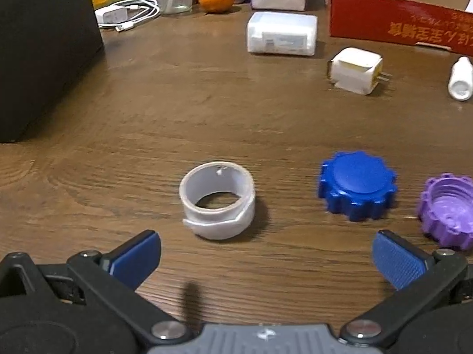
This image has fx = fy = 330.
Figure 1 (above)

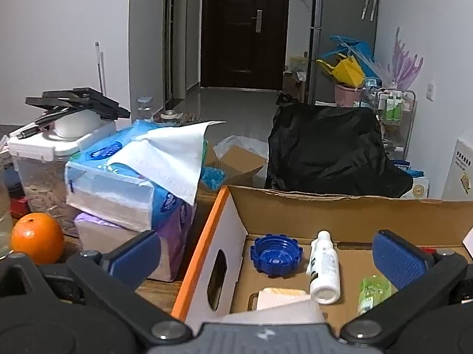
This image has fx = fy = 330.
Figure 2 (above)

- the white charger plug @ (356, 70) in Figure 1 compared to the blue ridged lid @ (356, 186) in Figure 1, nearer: the blue ridged lid
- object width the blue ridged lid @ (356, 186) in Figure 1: 53 millimetres
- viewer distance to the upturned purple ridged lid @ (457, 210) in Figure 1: 201 millimetres
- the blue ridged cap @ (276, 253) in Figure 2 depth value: 337 millimetres
